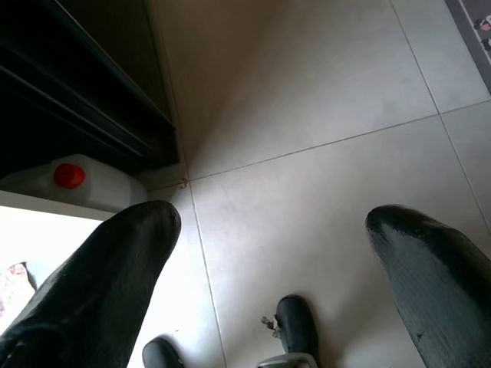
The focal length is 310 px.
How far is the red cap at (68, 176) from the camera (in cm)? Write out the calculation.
Physical size: about 4.1 cm
Opposite edges: (65, 188), (73, 164)
Apparent size = sqrt((73 - 65)^2 + (188 - 164)^2) = 25 px
Depth = focal length * physical size / apparent size = 310 * 4.1 / 25 = 50.8 cm
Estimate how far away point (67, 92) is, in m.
0.39
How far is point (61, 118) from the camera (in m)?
0.44
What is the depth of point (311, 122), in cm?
72.0
